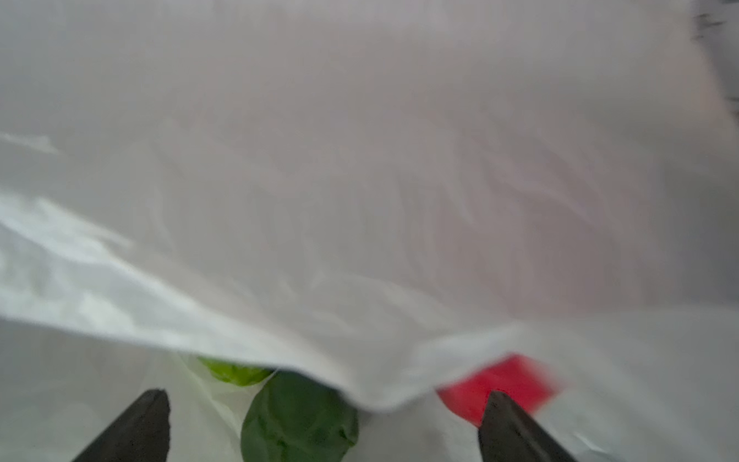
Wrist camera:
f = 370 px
Identify the one closer to the camera: point (536, 401) or point (258, 401).
Of the two, point (536, 401) and point (258, 401), the one nearest the camera is point (536, 401).
Identify the one closer to the camera: point (526, 440) or point (322, 412).
Of the two, point (526, 440) and point (322, 412), the one nearest the camera is point (526, 440).
Identify the one closer to the camera: point (259, 421) or point (214, 417).
Of the two, point (259, 421) and point (214, 417), the one nearest the camera is point (259, 421).
Measure how far point (259, 421) and point (322, 412) are from each other.
Point (322, 412) lies at a distance from point (259, 421) of about 1.4 inches.
Distance of point (316, 448) from the lens?
Point (316, 448) has a depth from the camera of 8.1 inches.
How far does point (536, 401) sit from point (258, 401)?
Between point (258, 401) and point (536, 401), the distance is 5.8 inches.
